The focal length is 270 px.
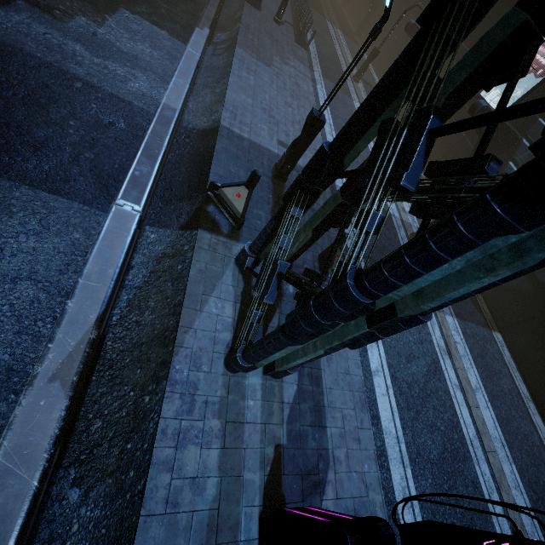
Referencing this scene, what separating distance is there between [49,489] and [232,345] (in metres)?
3.61

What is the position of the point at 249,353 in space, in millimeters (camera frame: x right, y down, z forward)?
(-425, 1475, 4941)

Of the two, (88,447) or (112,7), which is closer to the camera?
(88,447)

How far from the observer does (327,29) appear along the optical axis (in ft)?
90.6

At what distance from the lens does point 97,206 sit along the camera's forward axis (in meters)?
7.10

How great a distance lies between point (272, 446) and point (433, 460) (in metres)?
4.88

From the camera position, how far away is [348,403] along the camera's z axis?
671cm

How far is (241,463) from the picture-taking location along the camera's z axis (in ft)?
16.1

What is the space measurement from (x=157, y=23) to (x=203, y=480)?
1845 cm

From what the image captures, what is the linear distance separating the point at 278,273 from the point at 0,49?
10.8m

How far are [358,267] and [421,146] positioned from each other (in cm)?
140

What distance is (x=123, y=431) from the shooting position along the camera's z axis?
4824 mm

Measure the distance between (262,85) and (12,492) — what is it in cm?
1568

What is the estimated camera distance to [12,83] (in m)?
7.61

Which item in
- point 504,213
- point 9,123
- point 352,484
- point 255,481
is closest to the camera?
point 504,213

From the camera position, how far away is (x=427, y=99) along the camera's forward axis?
2943mm

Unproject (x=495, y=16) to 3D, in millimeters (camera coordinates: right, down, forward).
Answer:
(14875, -17094, 18203)

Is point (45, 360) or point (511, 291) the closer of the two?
point (45, 360)

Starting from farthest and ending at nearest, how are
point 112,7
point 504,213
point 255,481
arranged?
point 112,7 → point 255,481 → point 504,213

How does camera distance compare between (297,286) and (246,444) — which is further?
(246,444)

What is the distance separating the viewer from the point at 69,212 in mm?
6660

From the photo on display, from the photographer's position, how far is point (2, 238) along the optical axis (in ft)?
18.7

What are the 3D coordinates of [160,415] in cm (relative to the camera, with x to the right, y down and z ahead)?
(-191, 244, 465)
